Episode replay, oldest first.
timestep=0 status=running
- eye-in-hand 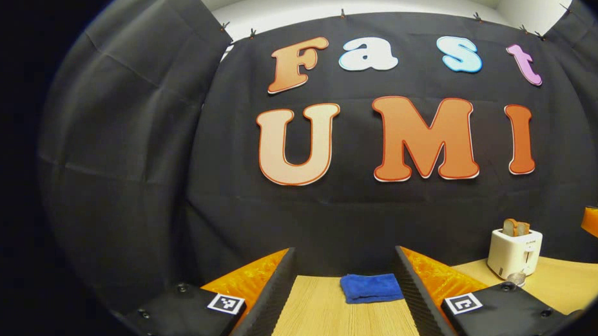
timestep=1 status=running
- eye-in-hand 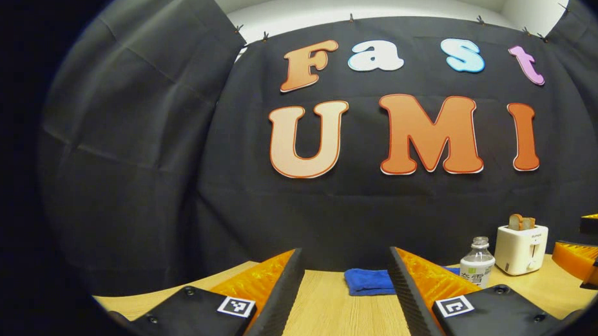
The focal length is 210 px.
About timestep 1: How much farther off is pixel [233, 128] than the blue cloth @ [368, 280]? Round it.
Approximately 41 cm
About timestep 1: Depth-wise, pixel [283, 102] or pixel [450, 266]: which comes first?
Pixel [450, 266]
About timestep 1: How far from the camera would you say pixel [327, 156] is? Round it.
Approximately 71 cm
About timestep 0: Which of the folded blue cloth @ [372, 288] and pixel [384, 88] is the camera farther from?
Pixel [384, 88]
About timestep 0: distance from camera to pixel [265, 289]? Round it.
Approximately 9 cm
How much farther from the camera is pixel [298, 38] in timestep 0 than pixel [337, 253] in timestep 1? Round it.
19 cm
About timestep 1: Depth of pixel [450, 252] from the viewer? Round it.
Approximately 51 cm
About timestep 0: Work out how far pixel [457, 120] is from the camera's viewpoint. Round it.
Approximately 53 cm
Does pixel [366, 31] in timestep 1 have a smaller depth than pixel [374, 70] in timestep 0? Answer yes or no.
No
